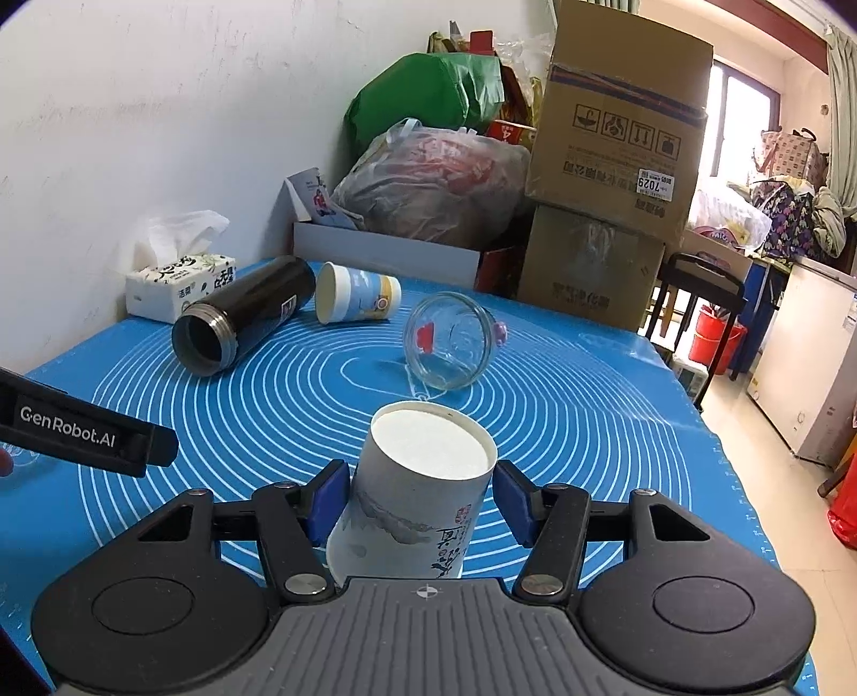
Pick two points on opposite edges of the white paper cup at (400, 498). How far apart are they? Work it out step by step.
Actual size ≈ 4.3 cm
Edge pixels: (352, 483), (475, 522)
Size in pixels = √((475 − 352)² + (522 − 483)²) = 129 px
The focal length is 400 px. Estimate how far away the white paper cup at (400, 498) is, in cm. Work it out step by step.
Distance from the camera = focal length × actual size ÷ size in pixels = 400 × 4.3 ÷ 129 = 13.3 cm
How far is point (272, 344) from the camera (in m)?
0.383
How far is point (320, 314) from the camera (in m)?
0.444
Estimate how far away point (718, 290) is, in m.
0.613
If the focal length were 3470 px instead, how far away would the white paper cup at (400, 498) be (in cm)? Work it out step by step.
Distance from the camera = focal length × actual size ÷ size in pixels = 3470 × 4.3 ÷ 129 = 115.7 cm
